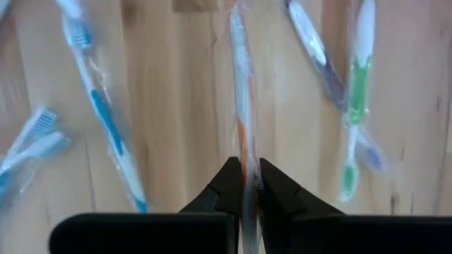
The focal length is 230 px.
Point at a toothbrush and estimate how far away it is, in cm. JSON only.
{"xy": [78, 34], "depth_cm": 19.5}
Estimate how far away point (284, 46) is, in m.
0.208
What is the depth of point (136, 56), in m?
0.203
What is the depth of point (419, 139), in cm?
22.7
